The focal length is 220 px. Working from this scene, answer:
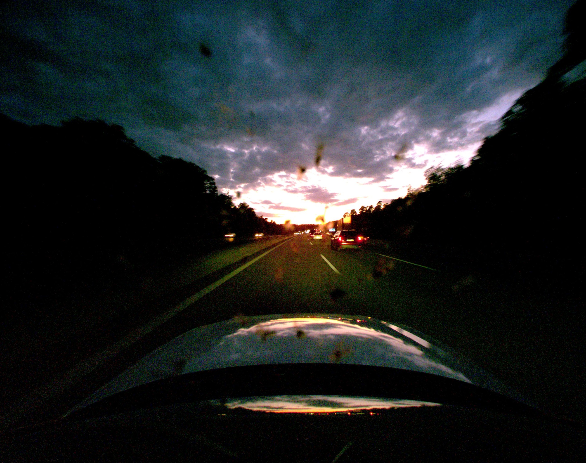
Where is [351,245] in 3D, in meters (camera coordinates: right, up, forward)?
(3.70, -1.02, 14.80)

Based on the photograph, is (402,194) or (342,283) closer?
(342,283)

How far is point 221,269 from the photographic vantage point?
924 centimetres

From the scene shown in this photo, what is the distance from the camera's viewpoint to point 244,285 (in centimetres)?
637

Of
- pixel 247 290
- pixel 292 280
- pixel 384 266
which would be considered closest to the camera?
pixel 247 290

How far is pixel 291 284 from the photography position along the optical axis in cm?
639

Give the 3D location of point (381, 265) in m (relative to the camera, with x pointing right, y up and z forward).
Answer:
(3.76, -1.53, 9.72)

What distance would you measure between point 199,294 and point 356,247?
37.1ft

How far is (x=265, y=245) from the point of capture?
22.1m

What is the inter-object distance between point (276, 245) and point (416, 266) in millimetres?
17794

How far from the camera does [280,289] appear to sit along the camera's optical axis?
6035 millimetres

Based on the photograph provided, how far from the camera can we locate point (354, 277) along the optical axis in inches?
284

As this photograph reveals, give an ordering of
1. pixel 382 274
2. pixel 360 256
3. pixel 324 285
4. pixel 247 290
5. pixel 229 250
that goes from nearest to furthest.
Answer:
pixel 247 290 < pixel 324 285 < pixel 382 274 < pixel 229 250 < pixel 360 256

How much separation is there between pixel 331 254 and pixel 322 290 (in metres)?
9.05

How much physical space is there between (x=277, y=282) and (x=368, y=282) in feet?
8.98

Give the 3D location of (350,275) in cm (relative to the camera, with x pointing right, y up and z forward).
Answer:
(186, -156, 765)

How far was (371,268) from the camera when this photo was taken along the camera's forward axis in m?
8.92

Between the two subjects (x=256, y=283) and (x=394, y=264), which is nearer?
(x=256, y=283)

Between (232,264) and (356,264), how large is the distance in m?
5.92

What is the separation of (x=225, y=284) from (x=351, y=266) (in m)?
5.47

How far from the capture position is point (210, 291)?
5.73 meters

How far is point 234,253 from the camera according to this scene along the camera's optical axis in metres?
11.9
